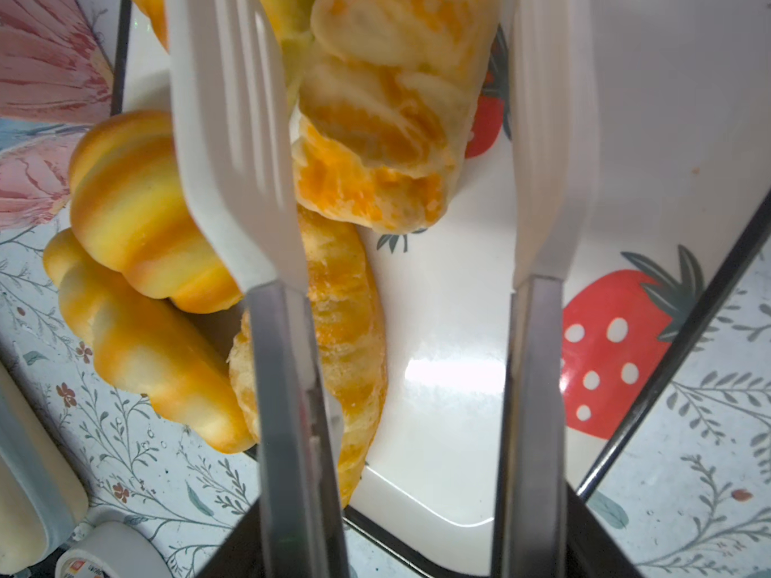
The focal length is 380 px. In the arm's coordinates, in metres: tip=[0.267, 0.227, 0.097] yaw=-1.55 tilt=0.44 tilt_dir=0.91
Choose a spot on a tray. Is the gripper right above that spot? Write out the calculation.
Tray: at (724, 58)
Spot straight below the gripper: (476, 342)
Error right in the picture ≈ 0.077 m
Error up in the picture ≈ 0.102 m
Picture right, in the arm's axes = (cos(yaw), sin(yaw)) = (cos(-1.55), sin(-1.55)) = (0.021, -1.000)
Picture up, in the arm's axes = (-sin(yaw), cos(yaw)) = (1.000, 0.021)
Move = error right * picture right + error up * picture up = 0.077 * (0.021, -1.000) + 0.102 * (1.000, 0.021) = (0.104, -0.075) m
Target = tip + move = (0.267, 0.227) + (0.104, -0.075) = (0.371, 0.152) m
Distance to move = sqrt(0.104^2 + (-0.075)^2) = 0.128 m
Lined up (within 0.02 m)? 0.128 >= 0.02, so no
